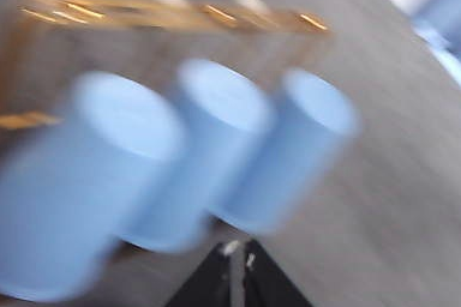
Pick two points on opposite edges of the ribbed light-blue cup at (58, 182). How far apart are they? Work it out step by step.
Physical size ≈ 6.8 cm
Edge pixels: (12, 150), (120, 224)
Size in the image = sqrt((120 - 12)^2 + (224 - 150)^2) = 131 px
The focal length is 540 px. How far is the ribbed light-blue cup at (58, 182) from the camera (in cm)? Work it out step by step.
Distance = focal length * physical size / size in the image = 540 * 6.8 / 131 = 28.0 cm
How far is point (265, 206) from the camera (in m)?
0.402
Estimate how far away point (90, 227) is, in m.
0.280
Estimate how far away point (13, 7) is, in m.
0.493
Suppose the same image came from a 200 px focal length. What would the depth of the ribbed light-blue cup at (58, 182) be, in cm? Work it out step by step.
Distance = focal length * physical size / size in the image = 200 * 6.8 / 131 = 10.4 cm
